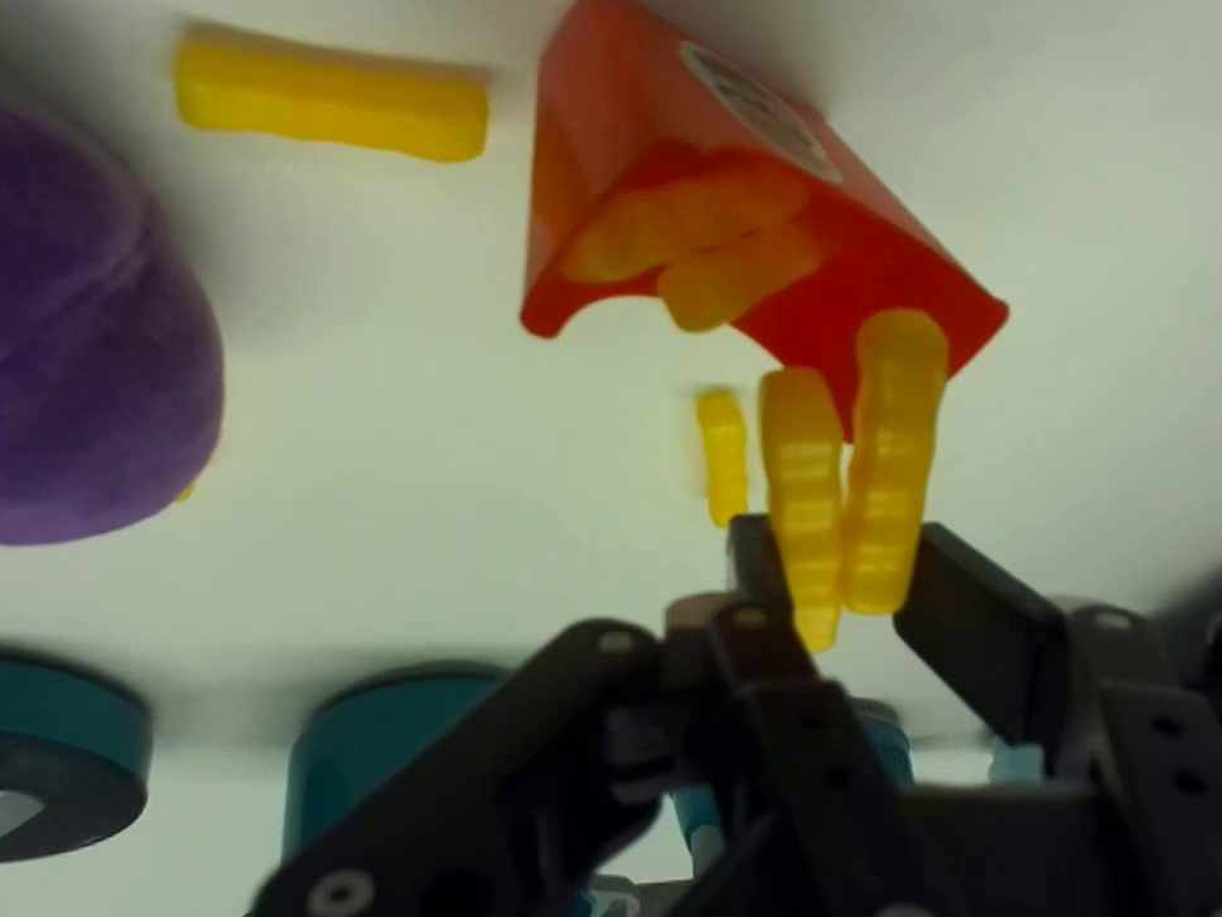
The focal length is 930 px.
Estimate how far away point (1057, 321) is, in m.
0.27
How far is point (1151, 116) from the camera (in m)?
0.21
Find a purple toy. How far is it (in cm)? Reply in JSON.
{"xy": [33, 352], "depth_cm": 14.3}
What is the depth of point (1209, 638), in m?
0.12
